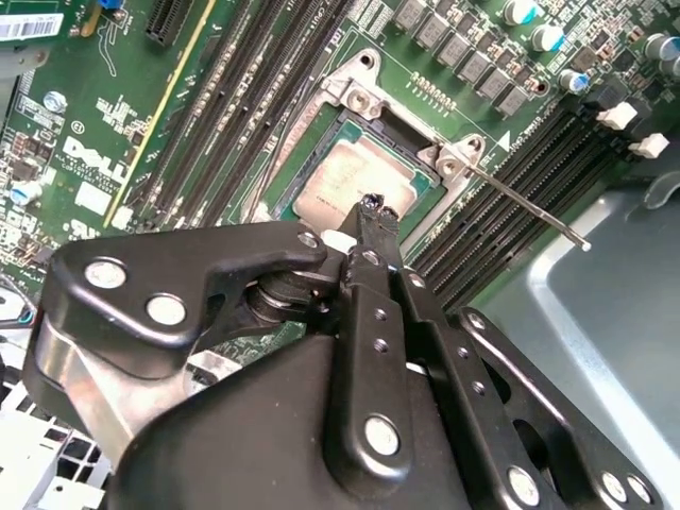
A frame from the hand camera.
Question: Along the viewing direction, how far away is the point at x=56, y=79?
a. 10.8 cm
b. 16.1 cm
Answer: b

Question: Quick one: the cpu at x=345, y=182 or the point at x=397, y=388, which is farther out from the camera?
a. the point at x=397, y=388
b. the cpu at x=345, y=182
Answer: b

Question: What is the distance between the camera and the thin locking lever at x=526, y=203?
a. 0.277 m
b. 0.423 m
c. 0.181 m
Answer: c

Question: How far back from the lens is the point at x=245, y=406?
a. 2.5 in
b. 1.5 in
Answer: a

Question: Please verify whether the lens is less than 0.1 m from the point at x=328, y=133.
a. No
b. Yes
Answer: a

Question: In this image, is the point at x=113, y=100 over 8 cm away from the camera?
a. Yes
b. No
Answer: a

